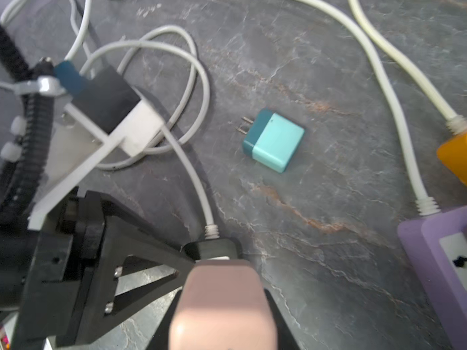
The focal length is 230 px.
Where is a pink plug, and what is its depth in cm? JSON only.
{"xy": [221, 294], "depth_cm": 6.4}
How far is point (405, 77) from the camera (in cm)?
22.3
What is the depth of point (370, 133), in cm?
21.6
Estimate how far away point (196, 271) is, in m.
0.080
